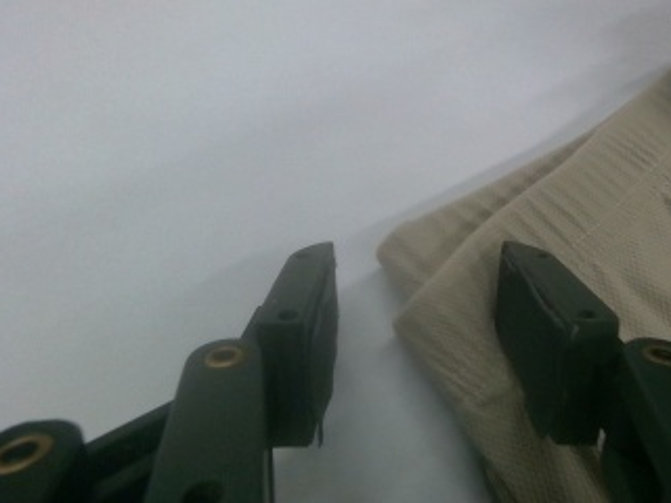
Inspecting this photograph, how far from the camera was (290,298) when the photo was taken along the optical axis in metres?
0.077

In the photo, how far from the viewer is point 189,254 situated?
0.125 metres

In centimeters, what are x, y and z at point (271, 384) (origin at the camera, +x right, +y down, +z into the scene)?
(-1.0, 2.0, 7.1)

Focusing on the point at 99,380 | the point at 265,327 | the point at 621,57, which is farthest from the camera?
the point at 621,57

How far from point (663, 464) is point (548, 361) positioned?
0.92 inches

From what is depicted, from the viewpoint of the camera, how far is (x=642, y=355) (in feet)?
0.201

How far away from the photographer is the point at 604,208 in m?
0.111

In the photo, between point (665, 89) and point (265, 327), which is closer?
point (265, 327)

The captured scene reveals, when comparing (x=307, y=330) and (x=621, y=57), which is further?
(x=621, y=57)

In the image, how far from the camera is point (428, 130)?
145mm

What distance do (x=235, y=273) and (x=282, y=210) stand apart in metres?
0.022

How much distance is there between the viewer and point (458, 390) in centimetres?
8.8

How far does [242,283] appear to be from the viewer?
0.121 meters

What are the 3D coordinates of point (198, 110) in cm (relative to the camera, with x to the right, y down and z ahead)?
(-4.4, -4.6, 15.0)

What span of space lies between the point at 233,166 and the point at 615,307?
0.109m

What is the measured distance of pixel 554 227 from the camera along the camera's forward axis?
10.6 centimetres

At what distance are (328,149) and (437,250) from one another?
0.187 ft
